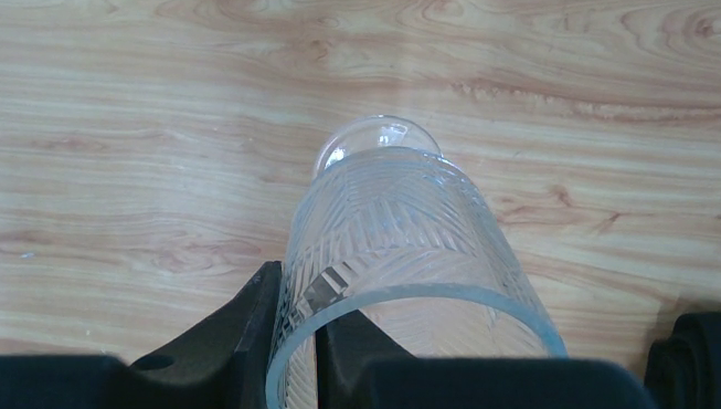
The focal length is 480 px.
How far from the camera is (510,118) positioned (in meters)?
0.314

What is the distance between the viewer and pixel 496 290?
0.332 feet

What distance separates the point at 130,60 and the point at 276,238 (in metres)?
0.153

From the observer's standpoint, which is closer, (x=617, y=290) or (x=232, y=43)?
(x=232, y=43)

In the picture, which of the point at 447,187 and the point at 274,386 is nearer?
the point at 274,386

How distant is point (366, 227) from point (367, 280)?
0.020 meters

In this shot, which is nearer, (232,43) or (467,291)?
(467,291)

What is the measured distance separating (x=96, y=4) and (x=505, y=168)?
28.4cm

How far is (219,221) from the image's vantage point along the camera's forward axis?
332 mm

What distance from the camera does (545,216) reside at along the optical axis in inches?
13.21

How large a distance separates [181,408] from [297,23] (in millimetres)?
281

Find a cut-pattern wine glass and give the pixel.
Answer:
[405,233]

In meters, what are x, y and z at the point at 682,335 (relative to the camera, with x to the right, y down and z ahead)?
(0.218, 0.089, 0.341)

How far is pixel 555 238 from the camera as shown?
341 mm

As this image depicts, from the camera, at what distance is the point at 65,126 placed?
308 millimetres

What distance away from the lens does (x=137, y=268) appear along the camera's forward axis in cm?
34.3

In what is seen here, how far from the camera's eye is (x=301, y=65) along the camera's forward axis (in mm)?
300

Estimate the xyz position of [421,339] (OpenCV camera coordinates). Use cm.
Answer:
(1.8, 4.2, 14.8)
